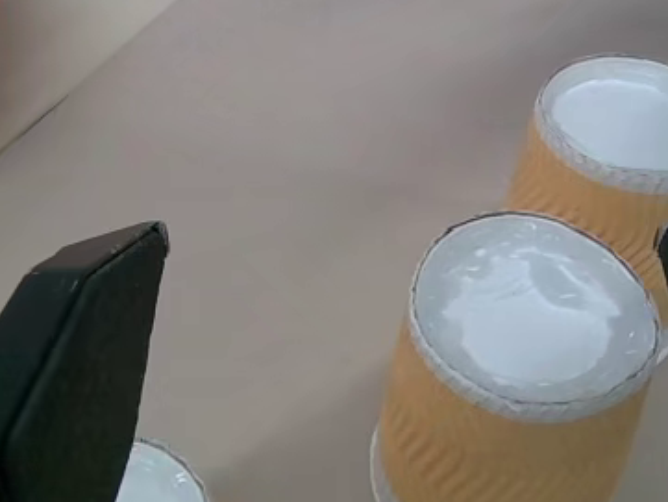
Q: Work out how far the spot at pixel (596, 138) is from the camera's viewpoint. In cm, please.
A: About 21.0 cm.
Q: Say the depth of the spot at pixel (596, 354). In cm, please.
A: About 15.8 cm.
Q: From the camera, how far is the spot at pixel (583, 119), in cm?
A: About 21.4 cm.
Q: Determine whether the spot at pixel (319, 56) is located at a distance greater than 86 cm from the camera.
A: Nope.
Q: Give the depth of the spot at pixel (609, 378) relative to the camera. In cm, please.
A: About 15.5 cm.
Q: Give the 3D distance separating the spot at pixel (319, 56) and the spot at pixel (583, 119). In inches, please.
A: About 6.7 in.
